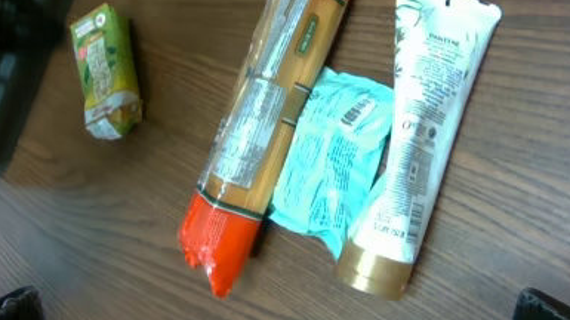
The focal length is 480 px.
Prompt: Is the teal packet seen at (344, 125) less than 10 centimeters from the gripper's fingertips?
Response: No.

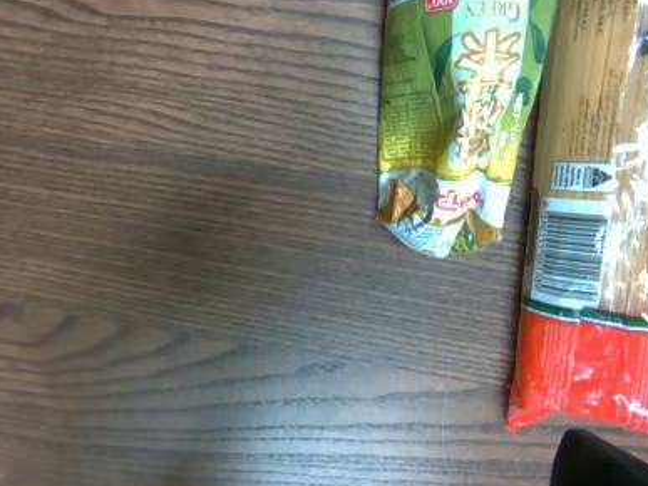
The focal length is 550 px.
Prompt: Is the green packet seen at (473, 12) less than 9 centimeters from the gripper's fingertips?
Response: No.

